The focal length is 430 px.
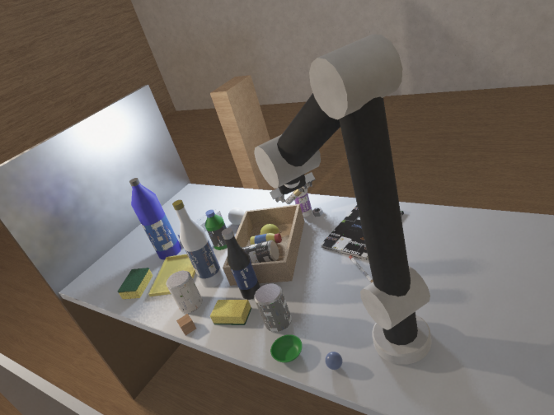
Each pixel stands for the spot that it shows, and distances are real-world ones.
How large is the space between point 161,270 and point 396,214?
95.4 centimetres

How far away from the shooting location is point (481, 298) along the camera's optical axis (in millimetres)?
1049

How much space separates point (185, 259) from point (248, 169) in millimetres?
1041

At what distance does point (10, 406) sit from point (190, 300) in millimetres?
1444

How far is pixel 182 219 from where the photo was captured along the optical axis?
1.245 metres

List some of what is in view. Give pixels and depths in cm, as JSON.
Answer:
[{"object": "cube", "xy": [186, 324], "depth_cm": 119.9}, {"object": "sponge", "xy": [231, 312], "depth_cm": 118.8}, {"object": "can", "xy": [273, 307], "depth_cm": 108.2}, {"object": "ball", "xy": [333, 361], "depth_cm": 97.2}]

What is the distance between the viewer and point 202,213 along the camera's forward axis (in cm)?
176.2

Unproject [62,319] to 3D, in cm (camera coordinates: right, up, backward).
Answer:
(-124.0, -65.0, -249.7)

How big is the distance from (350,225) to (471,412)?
68.7 centimetres

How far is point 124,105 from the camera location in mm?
1712

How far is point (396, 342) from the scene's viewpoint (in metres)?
0.959

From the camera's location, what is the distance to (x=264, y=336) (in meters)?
1.133

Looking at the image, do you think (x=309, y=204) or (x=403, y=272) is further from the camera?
(x=309, y=204)

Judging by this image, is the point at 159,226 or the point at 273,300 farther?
the point at 159,226

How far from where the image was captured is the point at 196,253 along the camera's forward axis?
128.2 centimetres

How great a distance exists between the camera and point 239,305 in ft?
3.940

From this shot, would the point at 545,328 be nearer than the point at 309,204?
Yes

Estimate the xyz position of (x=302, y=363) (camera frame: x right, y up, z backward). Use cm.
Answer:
(6.2, -37.3, -103.0)
